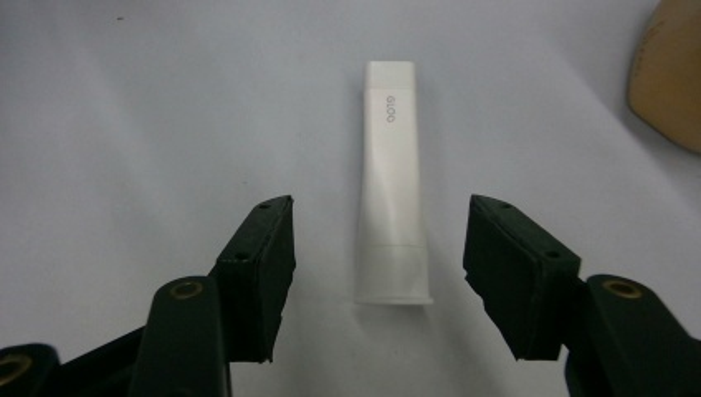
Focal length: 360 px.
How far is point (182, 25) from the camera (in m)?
0.161
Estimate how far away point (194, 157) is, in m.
0.146
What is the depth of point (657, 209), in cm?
14.2
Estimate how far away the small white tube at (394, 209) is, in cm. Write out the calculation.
Real size ≈ 8.6 cm
Opposite edges: (394, 62), (394, 303)
Size in the image = 303 - 62 = 241 px
Distance = focal length × real size / size in the image = 360 × 8.6 / 241 = 12.8 cm
